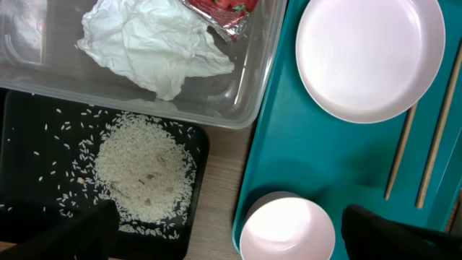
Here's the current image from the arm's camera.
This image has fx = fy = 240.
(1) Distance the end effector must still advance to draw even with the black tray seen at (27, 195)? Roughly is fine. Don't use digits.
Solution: Seventeen centimetres
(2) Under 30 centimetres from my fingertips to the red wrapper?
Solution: Yes
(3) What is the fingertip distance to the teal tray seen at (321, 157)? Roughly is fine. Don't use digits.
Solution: Twenty-six centimetres
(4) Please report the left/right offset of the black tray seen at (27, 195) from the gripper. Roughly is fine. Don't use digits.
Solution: Twenty-seven centimetres to the left
